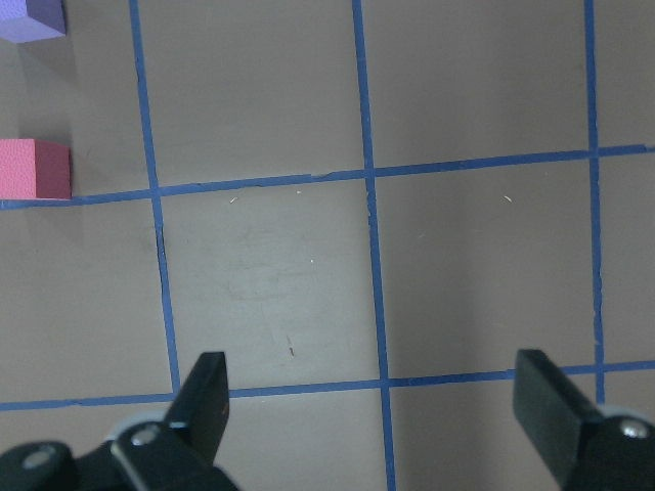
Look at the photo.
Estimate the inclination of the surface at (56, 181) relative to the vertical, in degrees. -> about 1 deg
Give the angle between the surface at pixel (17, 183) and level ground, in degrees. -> about 4 deg
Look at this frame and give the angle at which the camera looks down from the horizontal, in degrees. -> about 83 deg
